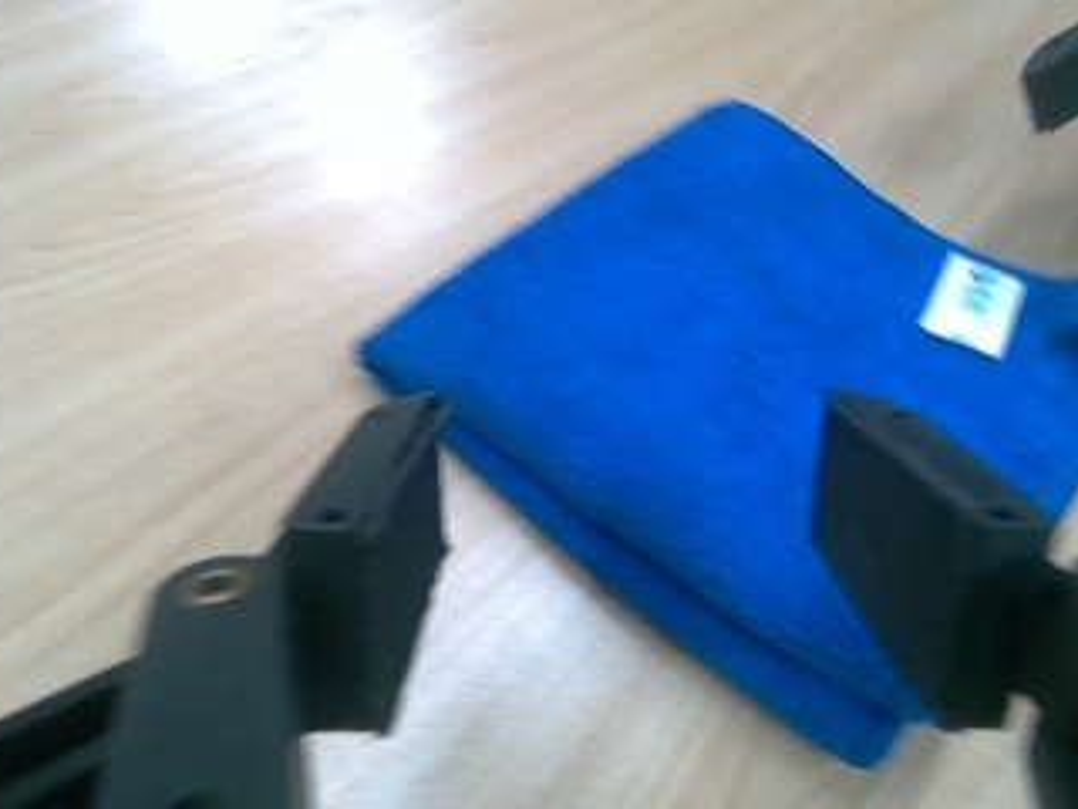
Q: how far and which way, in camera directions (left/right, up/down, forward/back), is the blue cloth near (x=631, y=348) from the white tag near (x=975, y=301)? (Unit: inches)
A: Left: 3.8 in, down: 0.6 in and back: 0.8 in
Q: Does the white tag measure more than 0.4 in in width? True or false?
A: True
